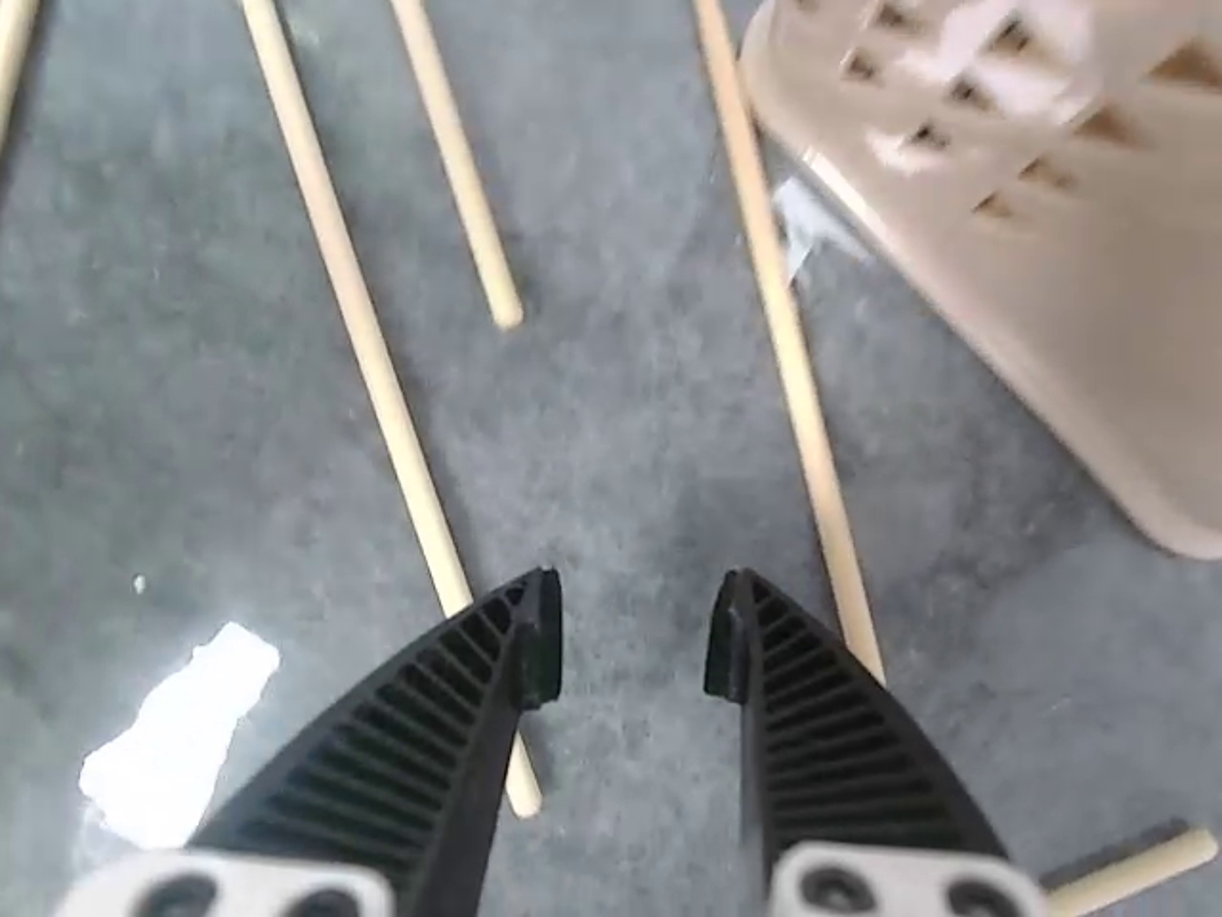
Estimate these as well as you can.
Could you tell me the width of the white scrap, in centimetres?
Just about 2.0 centimeters.

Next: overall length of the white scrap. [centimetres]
That's around 4.7 centimeters.

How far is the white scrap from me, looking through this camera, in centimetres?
Maybe 16.9 centimeters.

